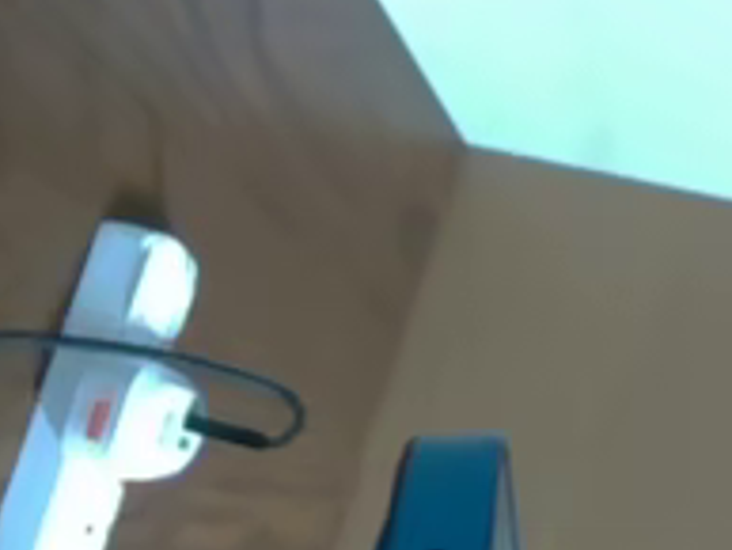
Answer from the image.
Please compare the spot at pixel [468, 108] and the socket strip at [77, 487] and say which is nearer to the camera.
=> The socket strip at [77, 487].
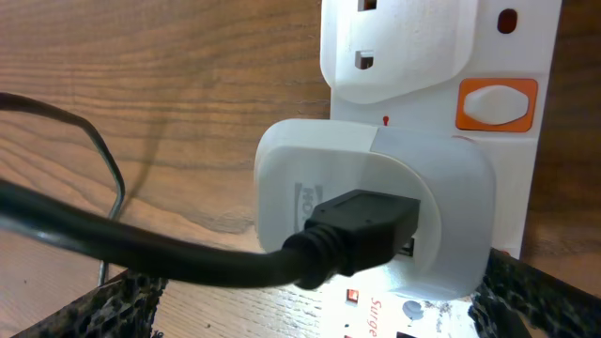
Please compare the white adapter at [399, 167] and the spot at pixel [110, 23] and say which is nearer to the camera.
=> The white adapter at [399, 167].
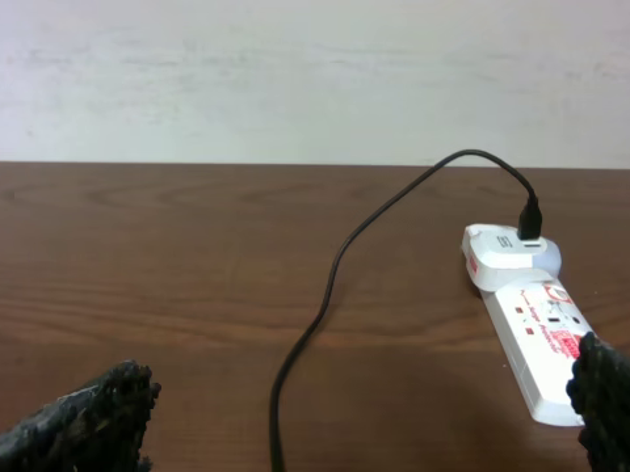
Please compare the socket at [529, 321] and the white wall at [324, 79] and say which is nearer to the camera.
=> The socket.
